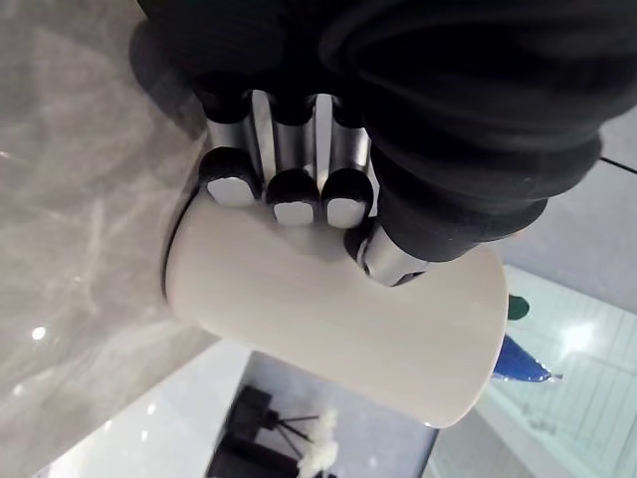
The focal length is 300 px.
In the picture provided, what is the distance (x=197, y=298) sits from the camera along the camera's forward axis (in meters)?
0.135

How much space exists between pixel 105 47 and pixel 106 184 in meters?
0.042

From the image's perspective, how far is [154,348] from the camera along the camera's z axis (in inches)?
5.89

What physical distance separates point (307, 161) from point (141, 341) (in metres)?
0.114

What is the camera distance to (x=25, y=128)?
7.7 centimetres

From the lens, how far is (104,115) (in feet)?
0.314

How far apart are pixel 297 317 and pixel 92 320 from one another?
0.259 ft

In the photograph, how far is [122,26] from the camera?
9.1 centimetres

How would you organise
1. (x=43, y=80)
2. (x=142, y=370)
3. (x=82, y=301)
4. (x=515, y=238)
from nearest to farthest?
(x=43, y=80) → (x=82, y=301) → (x=142, y=370) → (x=515, y=238)

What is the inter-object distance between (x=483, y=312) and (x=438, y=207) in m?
0.079

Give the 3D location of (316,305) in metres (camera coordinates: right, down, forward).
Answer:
(-0.005, 0.024, 0.127)

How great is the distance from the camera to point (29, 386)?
0.320 feet

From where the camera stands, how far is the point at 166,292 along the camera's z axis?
0.463 ft

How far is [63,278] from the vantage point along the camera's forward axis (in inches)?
3.88

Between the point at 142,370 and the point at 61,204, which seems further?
the point at 142,370

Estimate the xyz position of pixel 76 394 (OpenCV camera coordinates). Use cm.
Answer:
(-9.9, 5.8, 11.7)

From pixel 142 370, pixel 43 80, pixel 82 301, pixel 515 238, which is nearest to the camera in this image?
pixel 43 80

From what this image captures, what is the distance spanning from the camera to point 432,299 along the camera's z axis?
4.94 inches

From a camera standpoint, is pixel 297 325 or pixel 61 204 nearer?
pixel 61 204

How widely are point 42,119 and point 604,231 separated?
2.077ft

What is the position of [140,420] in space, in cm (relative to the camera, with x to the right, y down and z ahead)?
(-20.1, 18.4, 32.1)

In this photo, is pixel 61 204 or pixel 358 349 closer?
pixel 61 204

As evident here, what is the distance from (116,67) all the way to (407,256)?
11.0 centimetres
